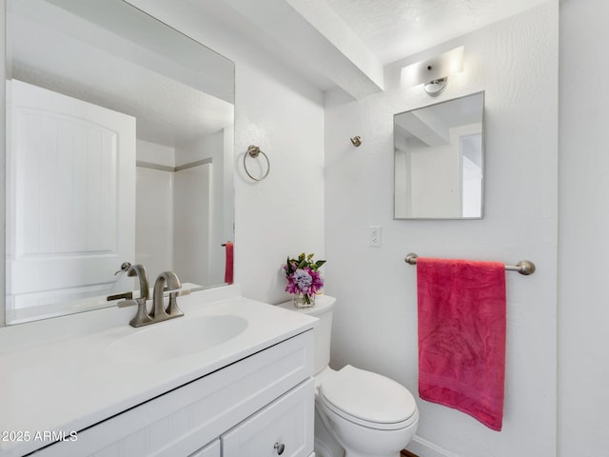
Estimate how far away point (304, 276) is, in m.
1.462
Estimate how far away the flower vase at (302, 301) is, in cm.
146.3
